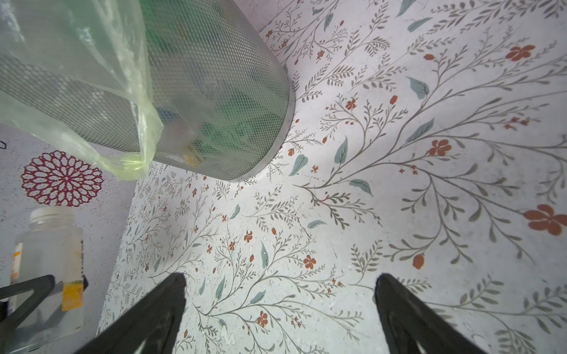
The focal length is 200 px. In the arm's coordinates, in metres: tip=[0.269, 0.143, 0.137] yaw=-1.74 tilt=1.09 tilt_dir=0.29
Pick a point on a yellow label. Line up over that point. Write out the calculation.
Yellow label: at (71, 286)
Going straight down, the gripper lands at: (366, 279)
Offset right in the image: about -0.300 m
Offset up in the image: about -0.007 m
Image right, in the arm's axes = (cos(yaw), sin(yaw)) = (cos(-1.74), sin(-1.74)) = (-0.168, -0.986)
Image up, in the arm's axes = (-sin(yaw), cos(yaw)) = (0.986, -0.168)
Move = offset right * image right + offset up * image up = -0.300 * (-0.168, -0.986) + (-0.007) * (0.986, -0.168) = (0.043, 0.297) m
New position = tip + move = (0.269, 0.143) + (0.043, 0.297) = (0.312, 0.440) m
Length of the move = sqrt(0.043^2 + 0.297^2) = 0.300 m
Lined up to begin with (within 0.02 m)? 0.300 >= 0.02, so no
